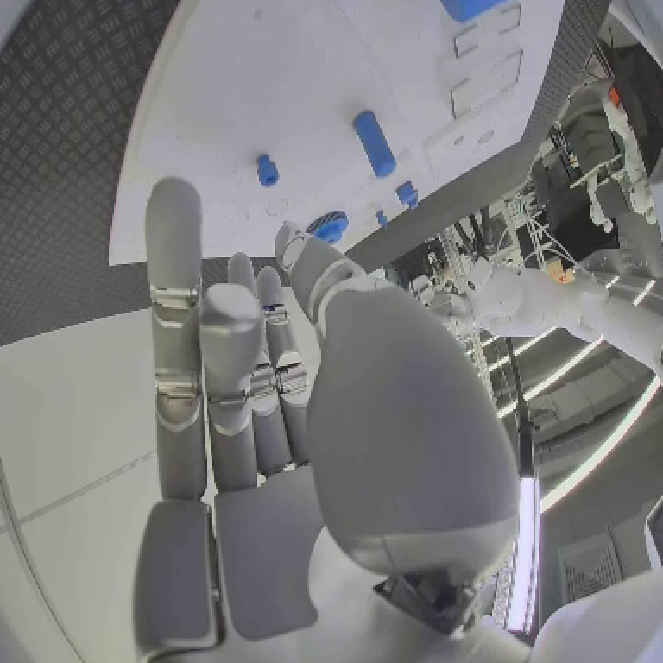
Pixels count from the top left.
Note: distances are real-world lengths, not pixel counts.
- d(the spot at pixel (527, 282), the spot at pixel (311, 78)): 0.440 meters
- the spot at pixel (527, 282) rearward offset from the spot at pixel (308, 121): 0.202 meters
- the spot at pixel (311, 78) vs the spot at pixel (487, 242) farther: the spot at pixel (487, 242)
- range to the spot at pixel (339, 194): 0.237 meters
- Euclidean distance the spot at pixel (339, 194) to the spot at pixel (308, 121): 0.112 meters
